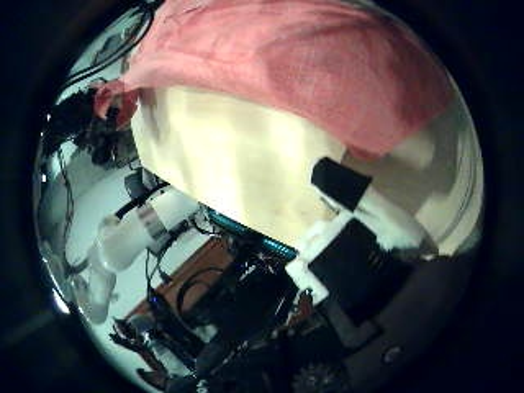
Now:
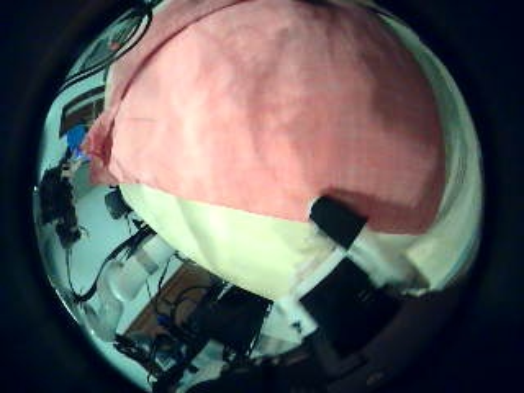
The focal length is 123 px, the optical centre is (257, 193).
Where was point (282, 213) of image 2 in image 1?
moved
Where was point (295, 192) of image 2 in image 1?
moved
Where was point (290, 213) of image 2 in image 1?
moved
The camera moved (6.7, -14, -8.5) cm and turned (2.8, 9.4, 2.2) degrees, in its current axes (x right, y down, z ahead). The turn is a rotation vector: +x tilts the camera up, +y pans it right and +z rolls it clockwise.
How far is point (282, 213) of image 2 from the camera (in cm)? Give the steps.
In image 1: it moved, so can't triangulate
Depth ≈ 8.2 cm
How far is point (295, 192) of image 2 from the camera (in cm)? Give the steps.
In image 1: it moved, so can't triangulate
Depth ≈ 7.2 cm
